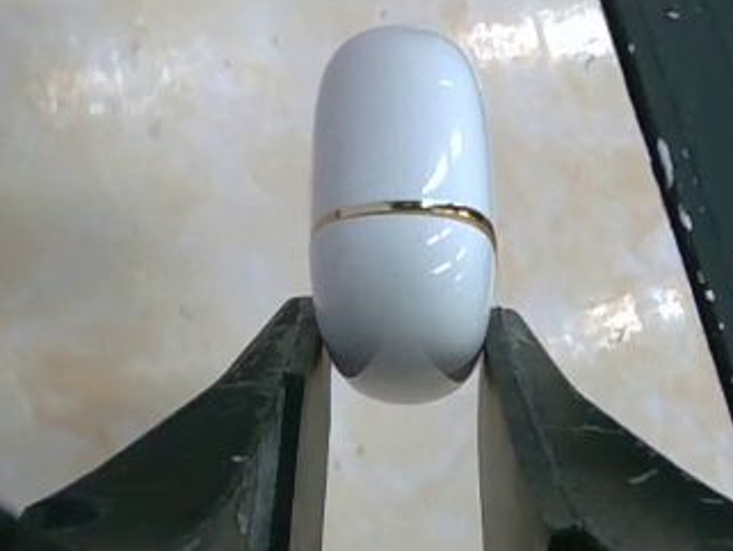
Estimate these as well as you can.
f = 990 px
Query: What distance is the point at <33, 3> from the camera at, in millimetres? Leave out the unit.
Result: 215
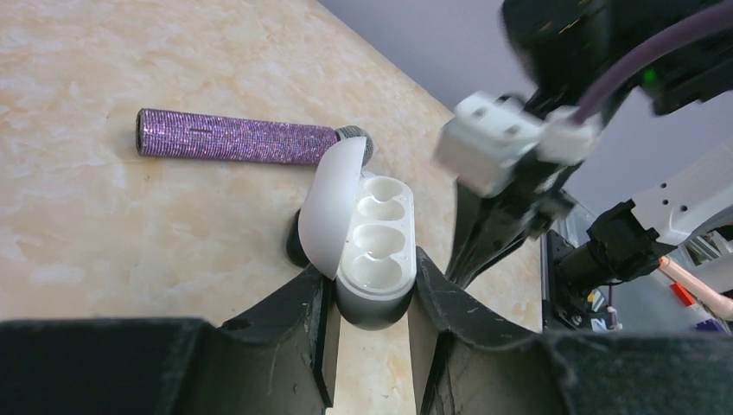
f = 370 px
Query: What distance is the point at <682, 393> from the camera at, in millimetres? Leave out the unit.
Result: 31
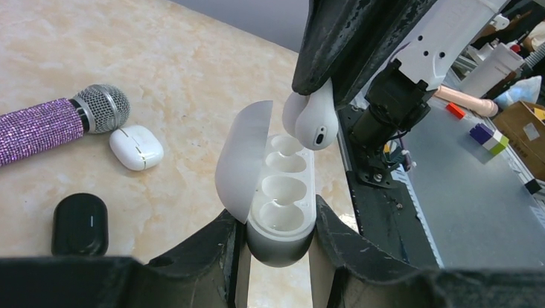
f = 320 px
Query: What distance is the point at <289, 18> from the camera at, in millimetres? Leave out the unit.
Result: 714
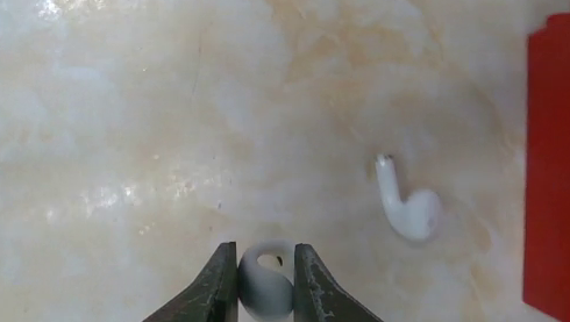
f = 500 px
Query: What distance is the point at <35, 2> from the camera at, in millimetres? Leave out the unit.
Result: 179
